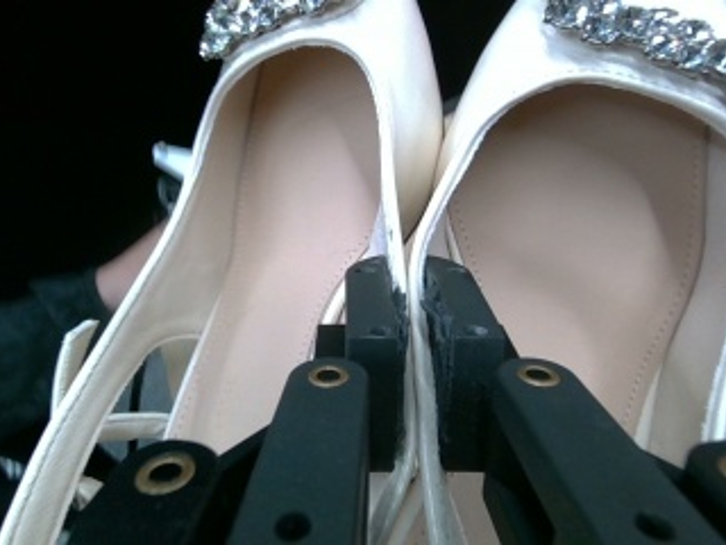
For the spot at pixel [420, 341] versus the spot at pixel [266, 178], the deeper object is the spot at pixel [266, 178].
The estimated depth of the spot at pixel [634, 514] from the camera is 4.8 cm.
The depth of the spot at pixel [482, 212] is 13.4 cm.
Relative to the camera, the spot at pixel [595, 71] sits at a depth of 9.9 cm.
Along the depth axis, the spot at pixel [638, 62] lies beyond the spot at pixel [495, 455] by 2.6 cm.
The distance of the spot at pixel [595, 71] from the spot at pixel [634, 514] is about 8.4 cm.
